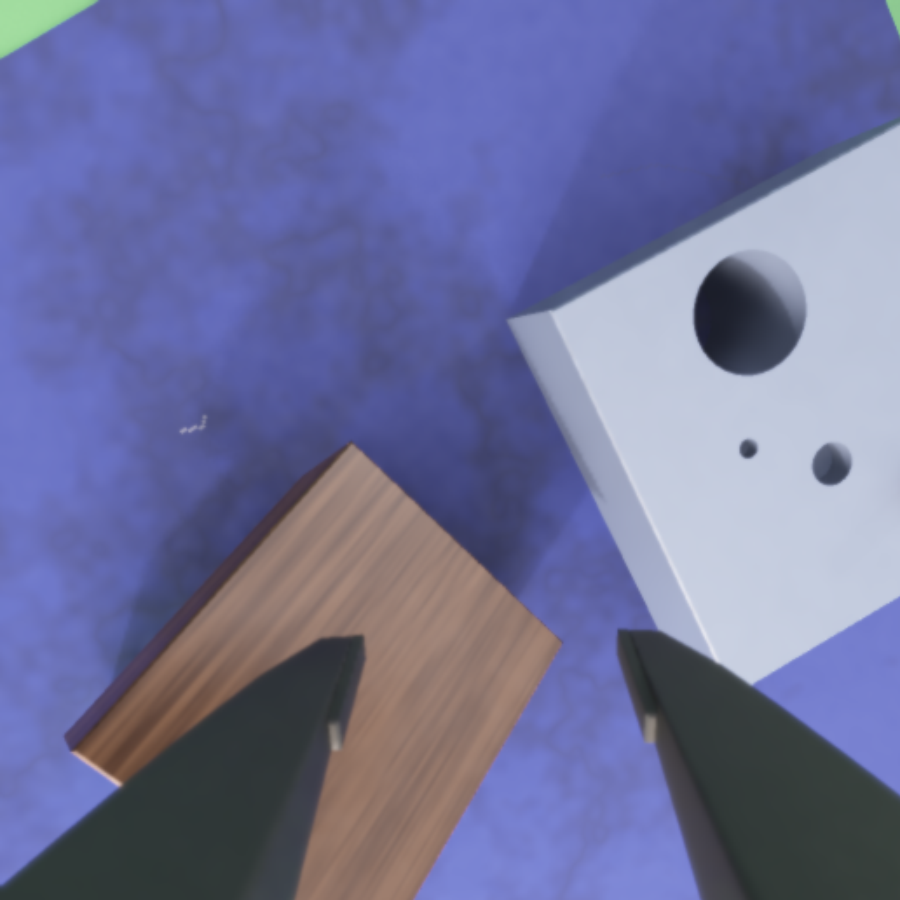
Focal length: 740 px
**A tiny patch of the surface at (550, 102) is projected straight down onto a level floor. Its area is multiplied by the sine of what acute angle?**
Approx. 90°.

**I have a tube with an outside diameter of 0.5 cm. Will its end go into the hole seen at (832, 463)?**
Yes.

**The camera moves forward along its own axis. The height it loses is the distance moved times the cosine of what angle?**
Approx. 11°.

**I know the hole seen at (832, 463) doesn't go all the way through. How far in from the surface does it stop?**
Approx. 0.7 cm.

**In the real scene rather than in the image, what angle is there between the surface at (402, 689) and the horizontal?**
Approx. 30°.

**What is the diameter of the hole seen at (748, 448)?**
Approx. 0.4 cm.

